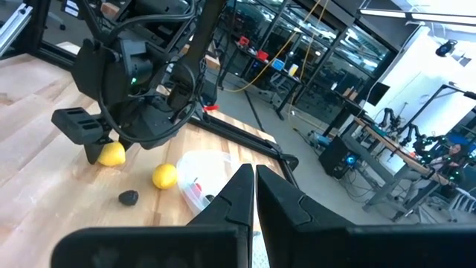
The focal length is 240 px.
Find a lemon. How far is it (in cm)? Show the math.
Pixel: (164, 175)
Opposite edges: (152, 176), (176, 176)
Apparent size = 176 - 152 = 24 px
Physical size: about 3.9 cm
Depth = focal length * physical size / apparent size = 240 * 3.9 / 24 = 39.0 cm
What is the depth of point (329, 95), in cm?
491.0
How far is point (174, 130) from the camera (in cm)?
34.4
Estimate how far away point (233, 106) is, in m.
3.841
